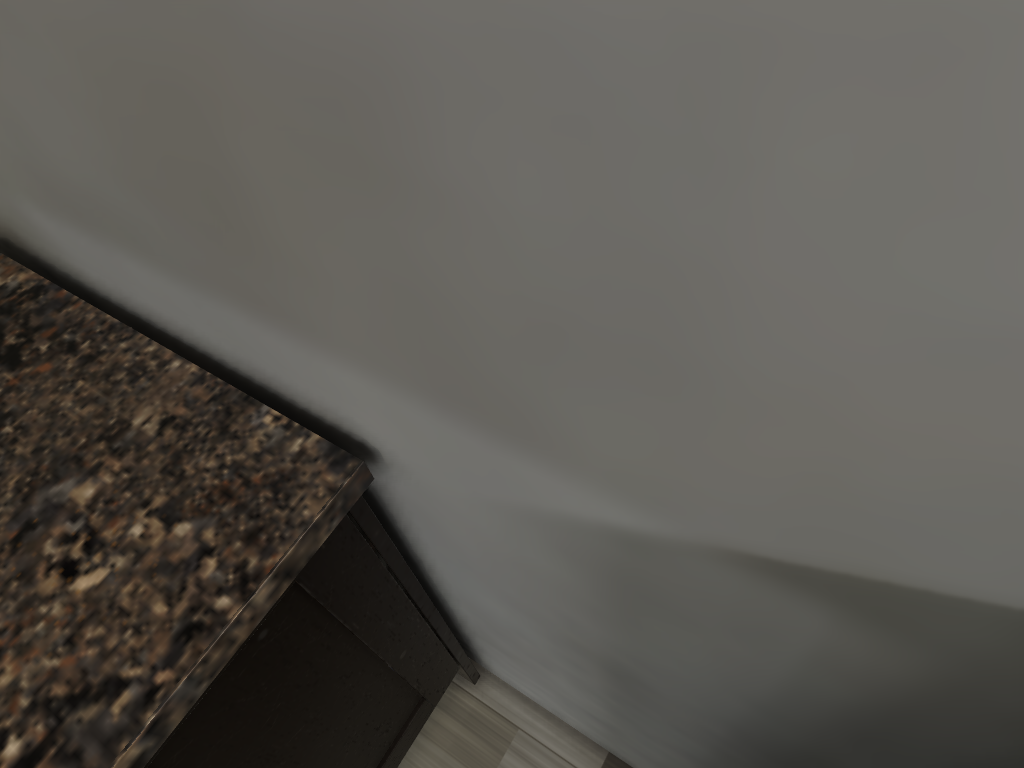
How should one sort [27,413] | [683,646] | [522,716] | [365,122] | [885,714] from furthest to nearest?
[522,716], [27,413], [683,646], [885,714], [365,122]

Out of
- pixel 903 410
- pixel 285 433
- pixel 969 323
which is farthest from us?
pixel 285 433

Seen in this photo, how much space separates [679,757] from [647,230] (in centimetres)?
80.3

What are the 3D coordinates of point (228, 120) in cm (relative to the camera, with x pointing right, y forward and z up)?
(-11.8, 27.6, 10.9)

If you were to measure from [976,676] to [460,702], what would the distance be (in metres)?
1.073

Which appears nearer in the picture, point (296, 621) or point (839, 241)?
point (839, 241)

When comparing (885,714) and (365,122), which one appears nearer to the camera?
(365,122)

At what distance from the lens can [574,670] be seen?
759mm

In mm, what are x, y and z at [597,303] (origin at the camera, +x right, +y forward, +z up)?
(30, 230, 28)

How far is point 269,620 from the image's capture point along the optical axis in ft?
1.890

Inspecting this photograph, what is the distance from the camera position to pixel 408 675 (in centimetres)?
90.0

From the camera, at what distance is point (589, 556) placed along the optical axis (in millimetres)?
434

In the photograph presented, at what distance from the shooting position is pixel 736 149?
0.515 feet

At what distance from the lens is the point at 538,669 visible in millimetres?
897

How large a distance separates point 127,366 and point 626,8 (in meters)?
0.589

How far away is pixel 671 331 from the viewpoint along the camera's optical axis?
0.720ft

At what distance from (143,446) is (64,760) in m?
0.227

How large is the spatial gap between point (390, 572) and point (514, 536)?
30.1 cm

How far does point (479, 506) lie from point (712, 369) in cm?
29.5

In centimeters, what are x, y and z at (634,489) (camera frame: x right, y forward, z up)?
(6.0, 32.3, -5.1)

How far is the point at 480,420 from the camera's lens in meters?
0.365

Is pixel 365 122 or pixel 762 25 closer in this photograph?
pixel 762 25

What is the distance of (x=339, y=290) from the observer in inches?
13.40
